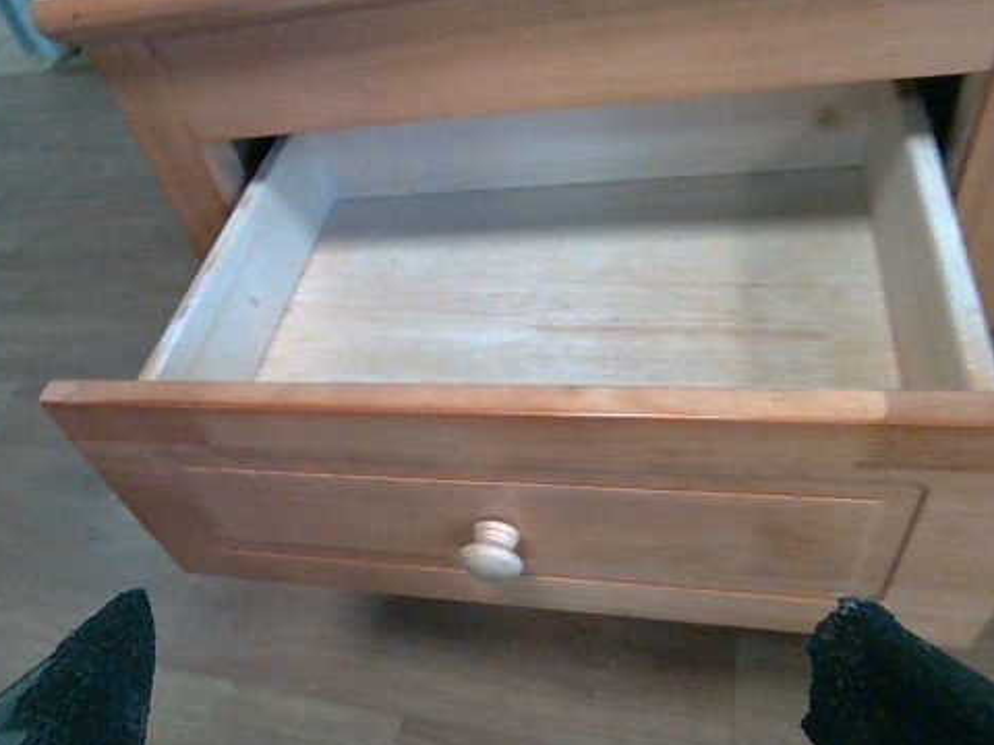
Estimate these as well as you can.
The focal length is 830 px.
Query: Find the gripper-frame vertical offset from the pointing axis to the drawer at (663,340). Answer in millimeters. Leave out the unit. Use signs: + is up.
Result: -100
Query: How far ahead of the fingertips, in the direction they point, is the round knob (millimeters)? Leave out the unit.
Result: 178
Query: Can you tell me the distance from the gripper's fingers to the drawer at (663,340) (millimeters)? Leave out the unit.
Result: 353
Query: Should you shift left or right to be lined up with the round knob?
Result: right
